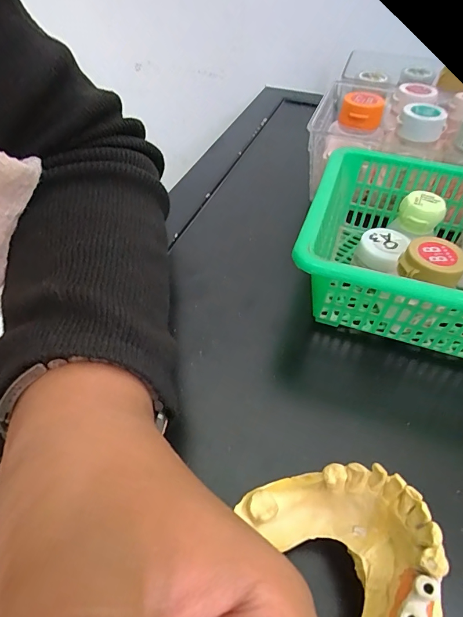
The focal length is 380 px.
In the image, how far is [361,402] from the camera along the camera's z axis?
23.4cm

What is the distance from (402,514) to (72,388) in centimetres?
11.5

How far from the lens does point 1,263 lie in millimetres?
182

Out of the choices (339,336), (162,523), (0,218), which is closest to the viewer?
(162,523)

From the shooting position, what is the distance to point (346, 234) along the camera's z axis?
0.902 ft

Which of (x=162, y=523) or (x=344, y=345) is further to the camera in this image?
(x=344, y=345)

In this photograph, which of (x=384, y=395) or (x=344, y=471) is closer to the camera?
(x=344, y=471)

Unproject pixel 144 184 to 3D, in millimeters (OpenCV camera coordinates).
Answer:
(-47, -67, 206)

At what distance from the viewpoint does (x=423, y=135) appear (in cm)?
25.5

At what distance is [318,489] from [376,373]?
103 millimetres

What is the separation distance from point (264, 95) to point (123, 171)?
0.365m

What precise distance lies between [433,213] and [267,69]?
37.7cm

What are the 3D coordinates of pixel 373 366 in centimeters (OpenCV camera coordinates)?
(8.5, 3.5, 22.5)

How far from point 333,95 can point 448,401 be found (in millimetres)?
288

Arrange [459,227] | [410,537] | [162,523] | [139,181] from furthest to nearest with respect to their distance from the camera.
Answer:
1. [459,227]
2. [139,181]
3. [410,537]
4. [162,523]

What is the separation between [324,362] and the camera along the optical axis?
0.235 meters

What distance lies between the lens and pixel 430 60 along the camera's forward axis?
0.398m

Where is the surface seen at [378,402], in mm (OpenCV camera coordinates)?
(89, 57, 230)

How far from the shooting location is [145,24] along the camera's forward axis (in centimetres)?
48.3

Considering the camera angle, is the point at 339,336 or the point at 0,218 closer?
the point at 0,218

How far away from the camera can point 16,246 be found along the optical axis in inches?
7.16

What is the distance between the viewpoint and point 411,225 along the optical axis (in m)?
0.233

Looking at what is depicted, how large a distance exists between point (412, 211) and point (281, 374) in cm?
12.9
